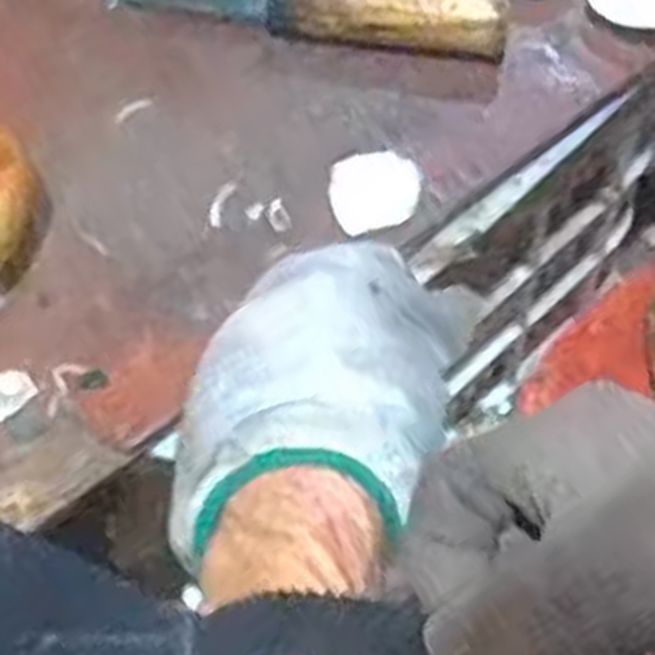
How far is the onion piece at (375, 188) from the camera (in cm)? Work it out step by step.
Edges: (327, 193), (422, 193)
Real size: about 4.0 cm
Apparent size = 422 - 327 = 95 px
Focal length: about 1210 px
Depth = focal length * real size / apparent size = 1210 * 4.0 / 95 = 50.9 cm
